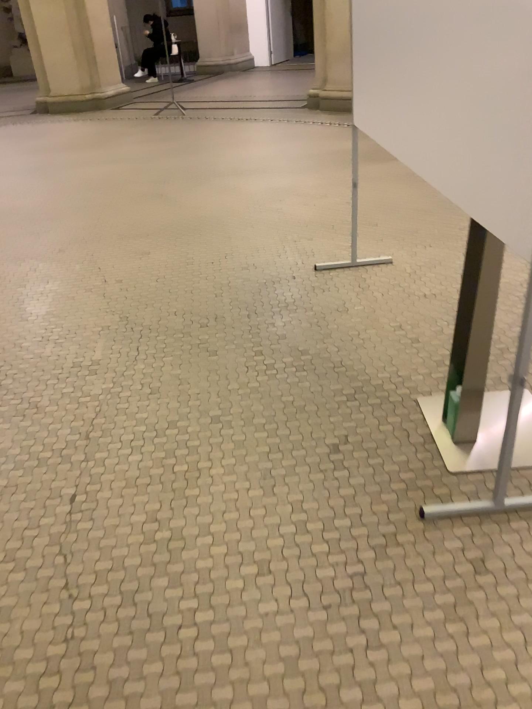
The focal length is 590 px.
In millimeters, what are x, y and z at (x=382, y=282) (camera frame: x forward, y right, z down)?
(3035, 607, -332)

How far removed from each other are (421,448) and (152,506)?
0.88 m

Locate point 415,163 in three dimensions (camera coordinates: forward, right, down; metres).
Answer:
(1.97, 0.50, -0.61)

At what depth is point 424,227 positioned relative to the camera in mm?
3666

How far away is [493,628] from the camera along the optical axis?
4.48 ft

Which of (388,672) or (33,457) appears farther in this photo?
(33,457)

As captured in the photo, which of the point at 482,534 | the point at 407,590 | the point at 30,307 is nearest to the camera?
the point at 407,590

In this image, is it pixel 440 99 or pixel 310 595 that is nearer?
pixel 310 595

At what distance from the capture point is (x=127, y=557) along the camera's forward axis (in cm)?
163

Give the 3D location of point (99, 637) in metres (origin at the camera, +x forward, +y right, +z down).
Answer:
(1.42, -0.40, 0.70)

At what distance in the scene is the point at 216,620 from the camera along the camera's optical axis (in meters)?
1.44

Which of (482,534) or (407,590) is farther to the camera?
(482,534)

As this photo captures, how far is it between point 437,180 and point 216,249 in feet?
6.49

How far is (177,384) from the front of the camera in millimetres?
2348

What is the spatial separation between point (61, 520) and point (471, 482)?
1.24m

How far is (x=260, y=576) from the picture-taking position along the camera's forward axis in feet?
5.04

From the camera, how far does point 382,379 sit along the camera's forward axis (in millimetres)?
2268

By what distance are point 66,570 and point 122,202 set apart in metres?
3.51

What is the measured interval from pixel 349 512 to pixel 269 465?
0.32 metres

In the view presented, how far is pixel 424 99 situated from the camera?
185cm

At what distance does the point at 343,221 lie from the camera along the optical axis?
3932mm

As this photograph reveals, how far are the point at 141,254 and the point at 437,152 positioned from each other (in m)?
2.24

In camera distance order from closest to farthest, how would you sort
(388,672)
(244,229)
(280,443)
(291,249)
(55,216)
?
1. (388,672)
2. (280,443)
3. (291,249)
4. (244,229)
5. (55,216)
